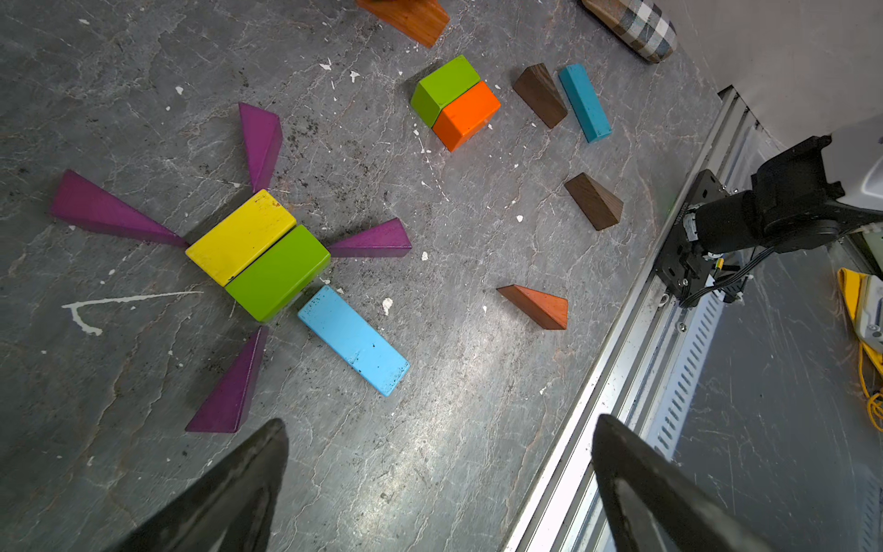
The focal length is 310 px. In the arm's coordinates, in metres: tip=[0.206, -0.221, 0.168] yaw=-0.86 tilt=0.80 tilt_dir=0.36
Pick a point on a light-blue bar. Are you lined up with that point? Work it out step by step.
Light-blue bar: pixel (353, 339)
Going straight down, the gripper lands at: (374, 390)
Offset right in the image ≈ -0.017 m
Offset up in the image ≈ 0.033 m
Image right, in the arm's axes = (cos(yaw), sin(yaw)) = (cos(-0.86), sin(-0.86)) = (0.652, -0.758)
Image up, in the arm's axes = (-sin(yaw), cos(yaw)) = (0.758, 0.652)
Move = offset right × image right + offset up × image up = -0.017 × (0.652, -0.758) + 0.033 × (0.758, 0.652) = (0.014, 0.034) m
New position = tip + move = (0.206, -0.221) + (0.014, 0.034) = (0.220, -0.187) m
Distance to move = √(0.014² + 0.034²) = 0.037 m
Lined up (within 0.02 m)? 0.037 ≥ 0.02, so no
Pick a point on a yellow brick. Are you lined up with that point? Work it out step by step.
Yellow brick: pixel (242, 236)
Going straight down, the gripper lands at: (374, 390)
Offset right in the image ≈ -0.092 m
Offset up in the image ≈ 0.092 m
Image right, in the arm's axes = (cos(yaw), sin(yaw)) = (cos(-0.86), sin(-0.86)) = (0.652, -0.758)
Image up, in the arm's axes = (-sin(yaw), cos(yaw)) = (0.758, 0.652)
Move = offset right × image right + offset up × image up = -0.092 × (0.652, -0.758) + 0.092 × (0.758, 0.652) = (0.010, 0.130) m
New position = tip + move = (0.206, -0.221) + (0.010, 0.130) = (0.216, -0.091) m
Distance to move = √(0.010² + 0.130²) = 0.130 m
Lined up (within 0.02 m)? 0.130 ≥ 0.02, so no
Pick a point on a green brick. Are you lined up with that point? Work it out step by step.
Green brick: pixel (277, 273)
Going straight down, the gripper lands at: (374, 390)
Offset right in the image ≈ -0.069 m
Offset up in the image ≈ 0.071 m
Image right, in the arm's axes = (cos(yaw), sin(yaw)) = (cos(-0.86), sin(-0.86)) = (0.652, -0.758)
Image up, in the arm's axes = (-sin(yaw), cos(yaw)) = (0.758, 0.652)
Move = offset right × image right + offset up × image up = -0.069 × (0.652, -0.758) + 0.071 × (0.758, 0.652) = (0.009, 0.099) m
New position = tip + move = (0.206, -0.221) + (0.009, 0.099) = (0.215, -0.122) m
Distance to move = √(0.009² + 0.099²) = 0.099 m
Lined up (within 0.02 m)? 0.099 ≥ 0.02, so no
